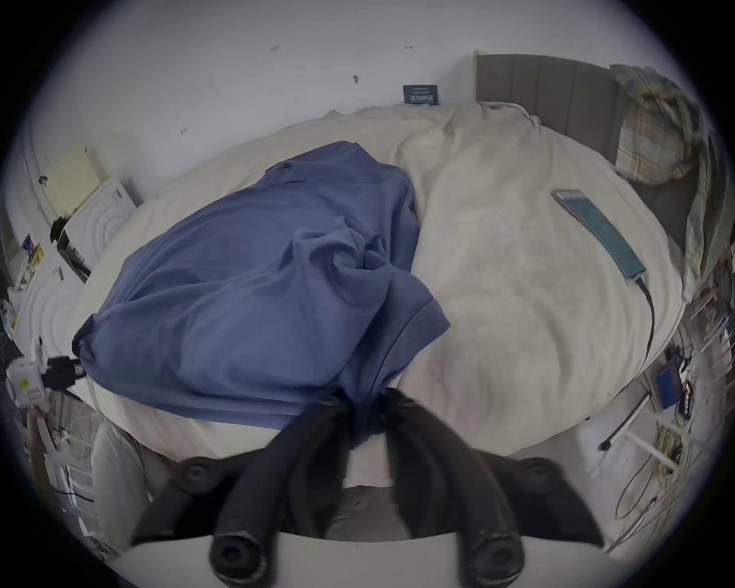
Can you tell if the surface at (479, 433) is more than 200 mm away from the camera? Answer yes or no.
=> No.
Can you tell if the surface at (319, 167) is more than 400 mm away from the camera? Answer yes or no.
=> No.
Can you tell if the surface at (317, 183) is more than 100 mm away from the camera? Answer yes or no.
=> Yes.
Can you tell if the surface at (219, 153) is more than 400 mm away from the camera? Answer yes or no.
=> Yes.
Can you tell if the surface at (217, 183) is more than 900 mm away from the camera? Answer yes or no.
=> No.
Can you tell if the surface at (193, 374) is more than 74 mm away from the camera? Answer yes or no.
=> Yes.
